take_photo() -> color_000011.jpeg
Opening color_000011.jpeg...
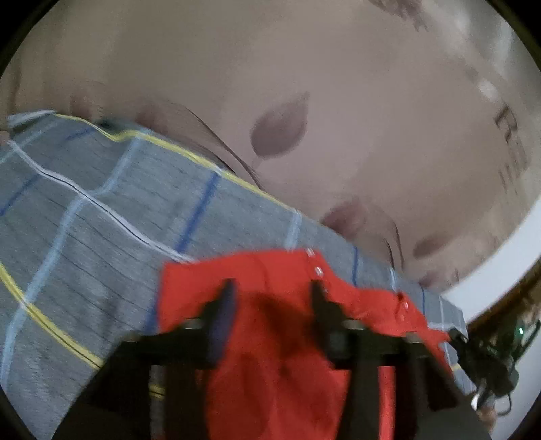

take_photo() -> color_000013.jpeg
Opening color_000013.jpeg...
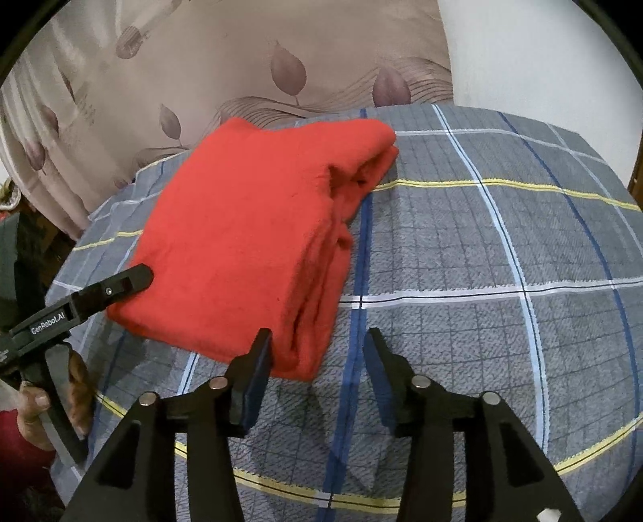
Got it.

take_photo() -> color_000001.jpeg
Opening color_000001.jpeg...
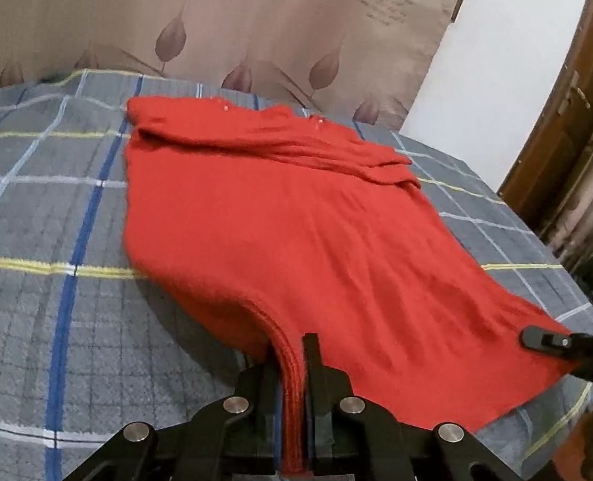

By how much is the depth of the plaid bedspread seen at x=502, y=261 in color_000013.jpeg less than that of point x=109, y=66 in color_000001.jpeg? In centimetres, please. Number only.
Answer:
31.4
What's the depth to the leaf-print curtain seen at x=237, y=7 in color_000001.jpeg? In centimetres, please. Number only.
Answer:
43.9
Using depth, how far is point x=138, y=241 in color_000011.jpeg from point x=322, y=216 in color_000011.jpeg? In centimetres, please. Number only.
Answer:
22.4
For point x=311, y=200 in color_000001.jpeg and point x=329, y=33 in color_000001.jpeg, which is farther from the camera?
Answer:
point x=329, y=33 in color_000001.jpeg
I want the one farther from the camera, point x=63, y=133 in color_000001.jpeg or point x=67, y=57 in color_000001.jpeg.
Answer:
point x=67, y=57 in color_000001.jpeg
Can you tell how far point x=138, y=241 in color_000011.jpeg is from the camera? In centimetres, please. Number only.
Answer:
14.2
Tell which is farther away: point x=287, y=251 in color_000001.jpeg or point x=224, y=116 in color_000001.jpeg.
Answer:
point x=224, y=116 in color_000001.jpeg
